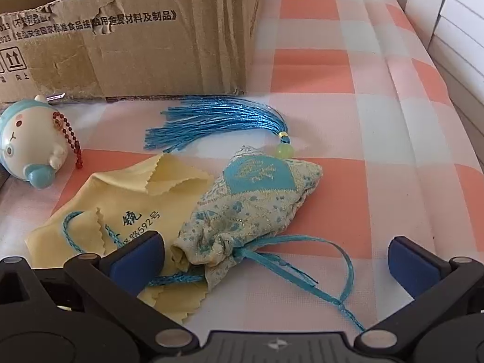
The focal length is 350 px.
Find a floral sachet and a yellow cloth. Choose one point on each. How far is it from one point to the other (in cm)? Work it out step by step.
Floral sachet: pixel (252, 205), depth ≈ 14.6 cm
Yellow cloth: pixel (125, 205), depth ≈ 16.0 cm
Offset across the image ≈ 6.4 cm
Depth offset = 16.0 − 14.6 = 1.4 cm
Distance = √(offset across the image² + depth offset²) = √(6.4² + 1.4²) = 6.6 cm
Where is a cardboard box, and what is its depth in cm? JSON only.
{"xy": [139, 42], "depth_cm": 18.2}
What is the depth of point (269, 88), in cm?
22.5
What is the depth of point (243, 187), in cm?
14.8
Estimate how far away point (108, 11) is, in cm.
16.6
